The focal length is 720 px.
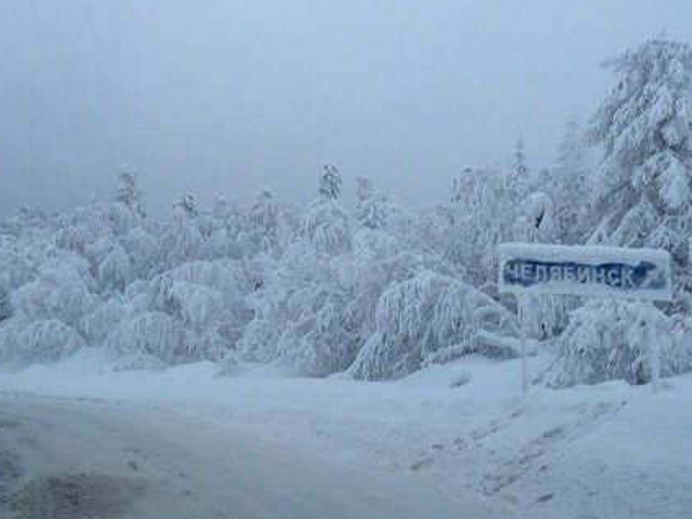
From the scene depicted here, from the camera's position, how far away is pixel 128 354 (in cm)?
3588

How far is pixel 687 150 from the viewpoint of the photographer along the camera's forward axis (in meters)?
19.3

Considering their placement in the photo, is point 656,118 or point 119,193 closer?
point 656,118

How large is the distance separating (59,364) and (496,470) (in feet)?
109

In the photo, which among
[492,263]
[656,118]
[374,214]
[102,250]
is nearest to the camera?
[656,118]

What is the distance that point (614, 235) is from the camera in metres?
20.0

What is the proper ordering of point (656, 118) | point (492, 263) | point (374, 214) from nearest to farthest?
point (656, 118)
point (492, 263)
point (374, 214)

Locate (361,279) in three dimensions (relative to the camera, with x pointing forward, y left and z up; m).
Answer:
(23.87, -0.50, -0.67)

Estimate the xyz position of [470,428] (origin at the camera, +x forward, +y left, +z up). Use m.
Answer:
(11.58, -1.96, -2.66)

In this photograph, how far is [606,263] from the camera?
39.1 ft

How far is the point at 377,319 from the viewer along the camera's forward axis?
72.7 ft

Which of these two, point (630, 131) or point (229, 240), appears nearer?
point (630, 131)

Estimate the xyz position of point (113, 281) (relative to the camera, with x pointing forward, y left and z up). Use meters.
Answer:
(47.04, 15.39, -1.45)

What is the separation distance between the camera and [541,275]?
39.3 feet

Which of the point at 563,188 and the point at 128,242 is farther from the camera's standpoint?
the point at 128,242

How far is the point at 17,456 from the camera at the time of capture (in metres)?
10.5

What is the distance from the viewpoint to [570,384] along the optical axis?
665 inches

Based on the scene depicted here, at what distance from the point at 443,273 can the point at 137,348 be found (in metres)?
19.0

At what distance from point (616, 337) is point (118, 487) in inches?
450

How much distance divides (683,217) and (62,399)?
2058 cm

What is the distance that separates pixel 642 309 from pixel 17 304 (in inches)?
1333

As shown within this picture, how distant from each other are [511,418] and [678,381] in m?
2.84

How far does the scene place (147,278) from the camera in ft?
161
